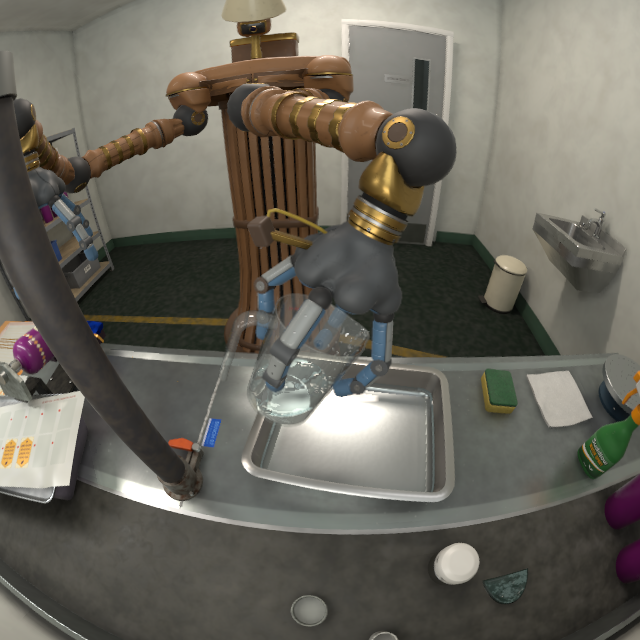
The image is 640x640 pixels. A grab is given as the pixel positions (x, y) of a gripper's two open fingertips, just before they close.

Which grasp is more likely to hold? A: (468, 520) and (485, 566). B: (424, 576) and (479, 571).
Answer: B

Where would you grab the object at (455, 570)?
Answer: [[446, 540], [458, 590]]

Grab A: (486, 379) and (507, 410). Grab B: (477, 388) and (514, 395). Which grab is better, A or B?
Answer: B

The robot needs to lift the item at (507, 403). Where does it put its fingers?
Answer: [[479, 396], [515, 412]]

